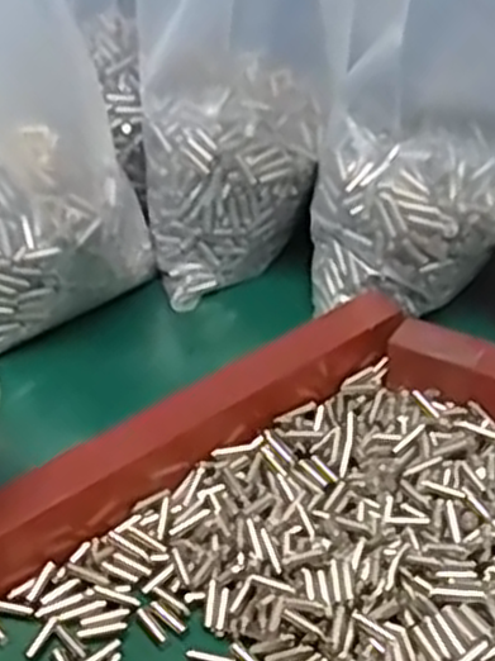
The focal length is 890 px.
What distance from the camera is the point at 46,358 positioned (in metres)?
0.55

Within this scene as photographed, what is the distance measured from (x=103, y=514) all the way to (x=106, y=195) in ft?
0.63

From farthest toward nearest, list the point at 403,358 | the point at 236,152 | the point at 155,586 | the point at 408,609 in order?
the point at 236,152 → the point at 403,358 → the point at 155,586 → the point at 408,609

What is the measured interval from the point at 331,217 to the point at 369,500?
0.603ft

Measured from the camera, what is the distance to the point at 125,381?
1.836 ft

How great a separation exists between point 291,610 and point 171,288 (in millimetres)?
264

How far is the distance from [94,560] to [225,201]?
24.0cm

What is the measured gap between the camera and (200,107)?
1.791ft

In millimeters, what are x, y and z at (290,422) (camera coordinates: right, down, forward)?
(22, 48, 461)

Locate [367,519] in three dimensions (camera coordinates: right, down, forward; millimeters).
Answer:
(55, 87, 400)

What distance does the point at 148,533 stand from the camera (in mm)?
413

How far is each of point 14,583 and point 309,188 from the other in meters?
0.29

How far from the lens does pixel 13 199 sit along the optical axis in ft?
1.67

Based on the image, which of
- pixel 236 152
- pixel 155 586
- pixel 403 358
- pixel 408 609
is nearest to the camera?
pixel 408 609

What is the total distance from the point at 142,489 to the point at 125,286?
17.2 cm

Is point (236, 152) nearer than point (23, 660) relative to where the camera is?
No

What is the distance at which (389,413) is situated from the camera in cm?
46.2

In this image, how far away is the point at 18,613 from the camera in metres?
0.39

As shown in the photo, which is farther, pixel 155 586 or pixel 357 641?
pixel 155 586

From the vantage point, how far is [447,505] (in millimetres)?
388

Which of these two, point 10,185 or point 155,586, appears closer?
point 155,586

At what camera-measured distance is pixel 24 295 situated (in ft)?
1.71

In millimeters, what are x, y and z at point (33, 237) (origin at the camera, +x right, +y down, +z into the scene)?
(-116, -49, 505)
